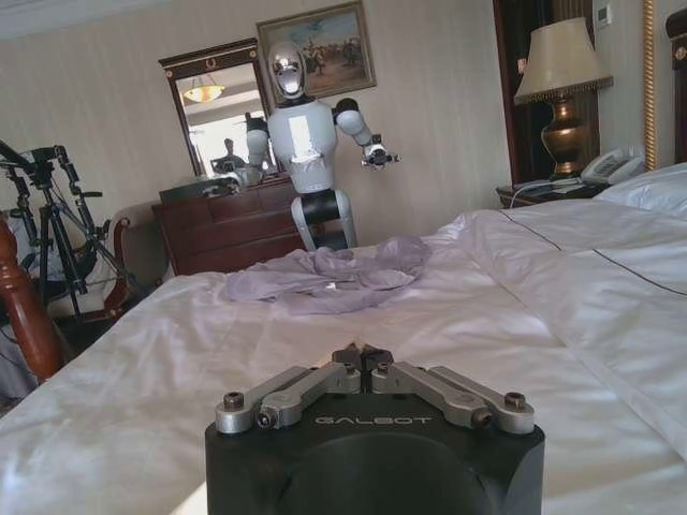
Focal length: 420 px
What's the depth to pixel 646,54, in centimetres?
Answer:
Close to 177.1 cm.
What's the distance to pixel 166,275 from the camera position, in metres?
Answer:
It's roughly 3.356 m from the lens.
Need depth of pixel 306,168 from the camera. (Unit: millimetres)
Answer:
Close to 1833 mm.
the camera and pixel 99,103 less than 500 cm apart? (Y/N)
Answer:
Y
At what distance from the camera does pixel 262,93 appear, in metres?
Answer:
Estimated at 3.232 m.
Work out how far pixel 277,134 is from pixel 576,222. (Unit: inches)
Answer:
I'd say 47.5 in.
